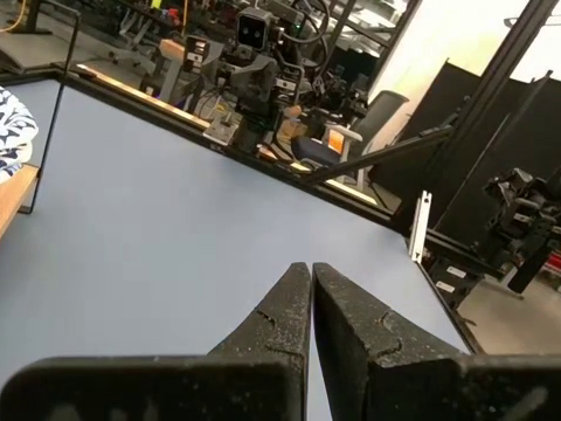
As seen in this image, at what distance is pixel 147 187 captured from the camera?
0.448m

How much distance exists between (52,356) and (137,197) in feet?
0.745

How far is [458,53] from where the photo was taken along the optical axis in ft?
11.118

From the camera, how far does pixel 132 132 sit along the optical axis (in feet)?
1.957

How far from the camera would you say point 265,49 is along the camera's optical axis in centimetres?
56.8

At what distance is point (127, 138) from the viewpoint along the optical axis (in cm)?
55.8

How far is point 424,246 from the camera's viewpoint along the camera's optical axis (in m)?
0.834

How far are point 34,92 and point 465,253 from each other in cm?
90.9

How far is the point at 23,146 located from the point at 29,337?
11.8 centimetres

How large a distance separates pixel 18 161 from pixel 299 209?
0.466m

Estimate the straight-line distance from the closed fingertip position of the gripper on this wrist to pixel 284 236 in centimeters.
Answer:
40.5

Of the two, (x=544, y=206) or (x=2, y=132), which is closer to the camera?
(x=2, y=132)

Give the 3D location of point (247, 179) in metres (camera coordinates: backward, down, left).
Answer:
(-0.658, -0.054, 0.058)

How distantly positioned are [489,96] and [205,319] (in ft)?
2.569

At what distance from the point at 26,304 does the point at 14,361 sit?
43 millimetres

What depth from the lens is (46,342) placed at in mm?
220

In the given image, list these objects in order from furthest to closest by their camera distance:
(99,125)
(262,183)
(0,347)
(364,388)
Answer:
(262,183), (99,125), (0,347), (364,388)

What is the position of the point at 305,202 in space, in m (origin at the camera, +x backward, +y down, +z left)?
(-0.708, -0.014, -0.047)

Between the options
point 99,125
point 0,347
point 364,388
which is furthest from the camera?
point 99,125

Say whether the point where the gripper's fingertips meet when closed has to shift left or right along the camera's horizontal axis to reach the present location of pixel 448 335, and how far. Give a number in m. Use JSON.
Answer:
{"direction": "right", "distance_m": 0.213}

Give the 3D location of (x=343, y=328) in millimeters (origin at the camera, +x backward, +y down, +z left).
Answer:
(-73, 23, -12)

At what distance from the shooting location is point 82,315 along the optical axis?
0.815ft

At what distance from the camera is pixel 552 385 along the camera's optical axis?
35 millimetres

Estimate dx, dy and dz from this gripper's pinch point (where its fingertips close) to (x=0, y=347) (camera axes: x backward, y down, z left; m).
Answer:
(-0.096, 0.056, 0.164)

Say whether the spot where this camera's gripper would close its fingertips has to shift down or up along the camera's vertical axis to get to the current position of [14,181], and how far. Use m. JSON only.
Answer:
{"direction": "up", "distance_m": 0.041}

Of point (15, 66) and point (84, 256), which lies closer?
point (84, 256)

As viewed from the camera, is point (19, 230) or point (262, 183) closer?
point (19, 230)
